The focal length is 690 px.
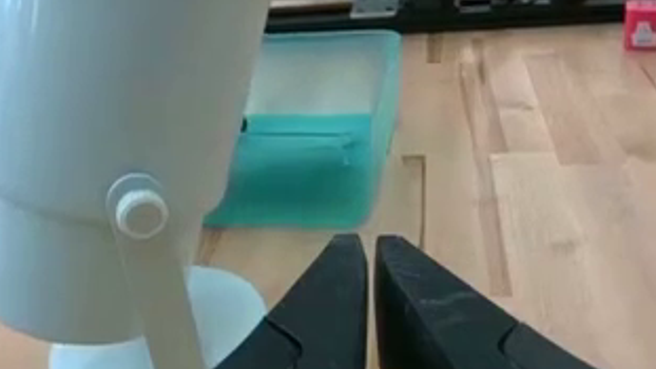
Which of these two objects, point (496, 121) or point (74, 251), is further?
point (496, 121)

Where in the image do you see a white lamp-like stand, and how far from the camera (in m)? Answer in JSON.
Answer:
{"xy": [110, 140], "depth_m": 0.228}

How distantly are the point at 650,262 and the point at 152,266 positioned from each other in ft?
0.918

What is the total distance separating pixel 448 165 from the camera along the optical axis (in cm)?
49.1

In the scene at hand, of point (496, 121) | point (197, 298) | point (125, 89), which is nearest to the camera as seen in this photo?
point (125, 89)

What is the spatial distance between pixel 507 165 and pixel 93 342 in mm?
321

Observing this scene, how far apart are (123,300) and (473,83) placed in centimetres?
43.5

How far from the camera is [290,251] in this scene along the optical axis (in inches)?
16.59

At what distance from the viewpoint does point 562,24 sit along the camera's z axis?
72.7 centimetres

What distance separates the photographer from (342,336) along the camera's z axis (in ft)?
0.235

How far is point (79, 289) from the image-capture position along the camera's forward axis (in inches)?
9.60

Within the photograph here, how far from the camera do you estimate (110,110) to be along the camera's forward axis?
225mm

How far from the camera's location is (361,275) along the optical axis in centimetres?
9.1

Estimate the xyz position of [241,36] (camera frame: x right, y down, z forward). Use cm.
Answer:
(-3.1, -5.3, 24.3)

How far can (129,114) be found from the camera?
8.96 inches

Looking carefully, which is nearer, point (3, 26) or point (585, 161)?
point (3, 26)

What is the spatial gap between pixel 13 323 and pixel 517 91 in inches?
17.96

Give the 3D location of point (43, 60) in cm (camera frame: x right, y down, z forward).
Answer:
(-9.4, -4.1, 22.1)
